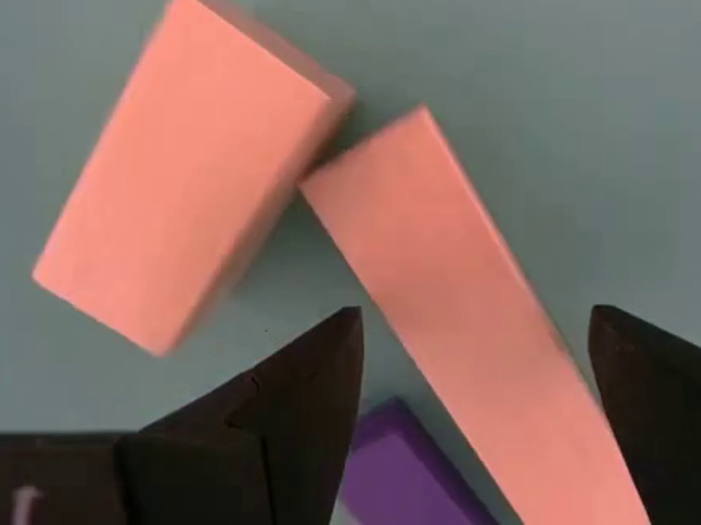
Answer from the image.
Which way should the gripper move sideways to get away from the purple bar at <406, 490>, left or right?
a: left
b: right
b
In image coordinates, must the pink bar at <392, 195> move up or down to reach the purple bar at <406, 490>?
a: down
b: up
a
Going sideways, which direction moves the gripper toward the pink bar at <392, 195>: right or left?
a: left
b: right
a
